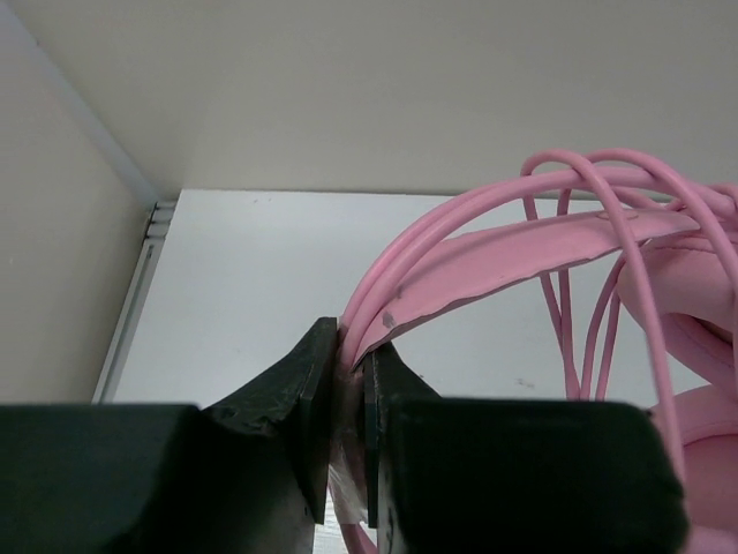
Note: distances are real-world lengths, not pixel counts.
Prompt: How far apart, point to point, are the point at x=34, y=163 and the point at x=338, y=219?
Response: 40.4 cm

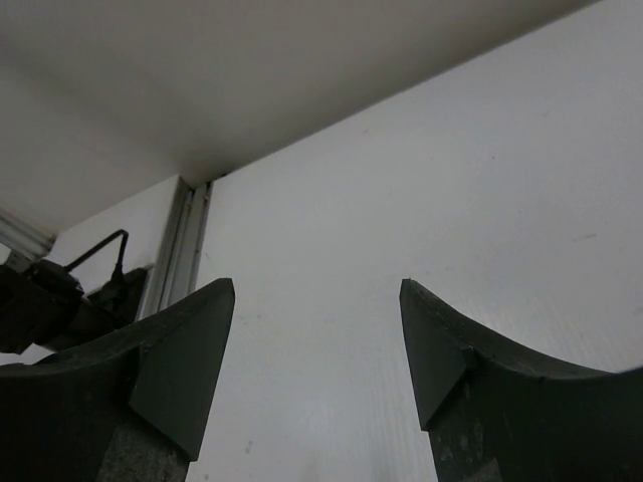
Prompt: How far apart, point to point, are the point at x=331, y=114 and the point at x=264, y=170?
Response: 13.8 cm

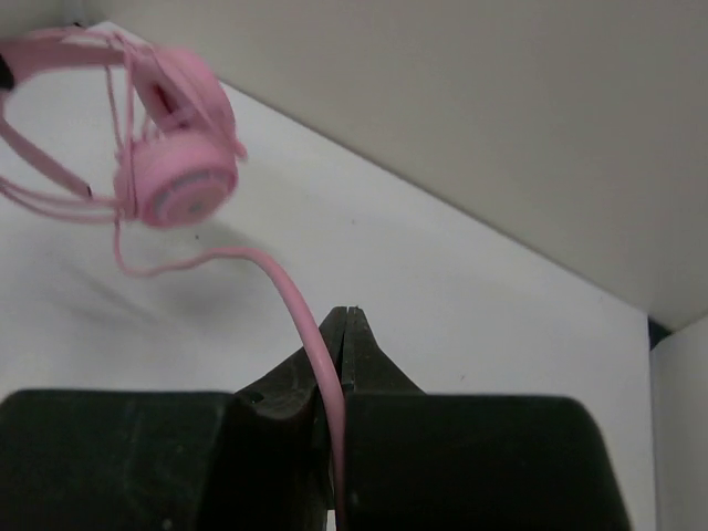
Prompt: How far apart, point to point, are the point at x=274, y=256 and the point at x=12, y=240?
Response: 30.2 cm

